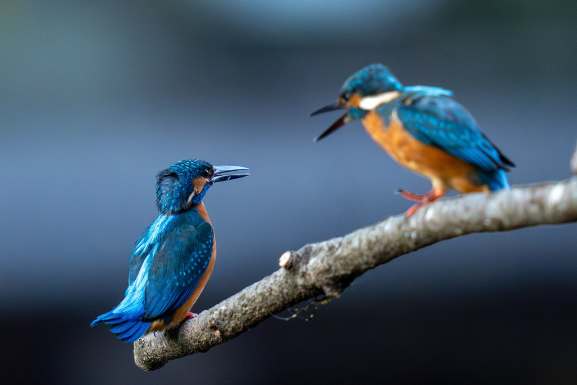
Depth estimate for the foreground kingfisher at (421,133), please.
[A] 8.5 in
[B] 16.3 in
B

